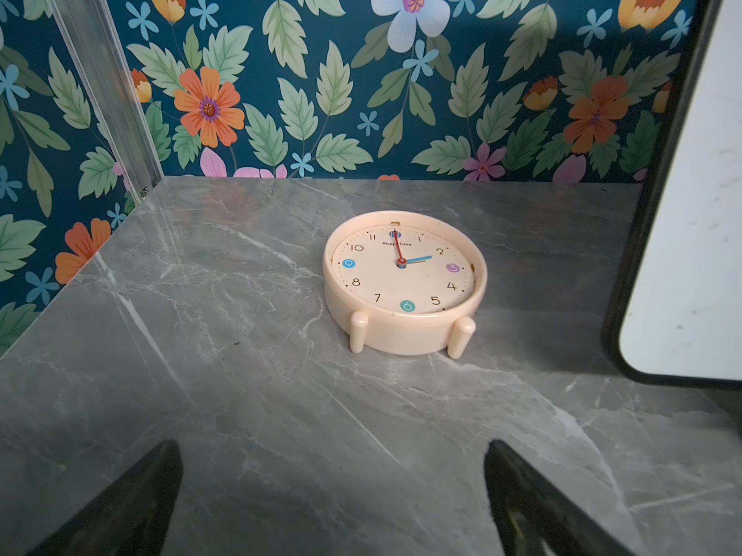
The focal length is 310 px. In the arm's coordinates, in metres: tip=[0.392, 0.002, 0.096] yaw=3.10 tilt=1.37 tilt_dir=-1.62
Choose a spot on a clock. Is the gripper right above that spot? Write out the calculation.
Clock: at (403, 285)
Going straight down, the gripper lands at: (336, 541)
Error right in the picture ≈ 0.049 m
Error up in the picture ≈ 0.132 m
Picture right, in the arm's axes = (cos(yaw), sin(yaw)) = (cos(3.10), sin(3.10)) = (-0.999, 0.042)
Picture up, in the arm's axes = (-sin(yaw), cos(yaw)) = (-0.042, -0.999)
Move = error right × picture right + error up × picture up = 0.049 × (-0.999, 0.042) + 0.132 × (-0.042, -0.999) = (-0.054, -0.130) m
Target = tip + move = (0.392, 0.002) + (-0.054, -0.130) = (0.338, -0.128) m
Distance to move = √((-0.054)² + (-0.130)²) = 0.141 m
Lined up (within 0.02 m)? 0.141 ≥ 0.02, so no
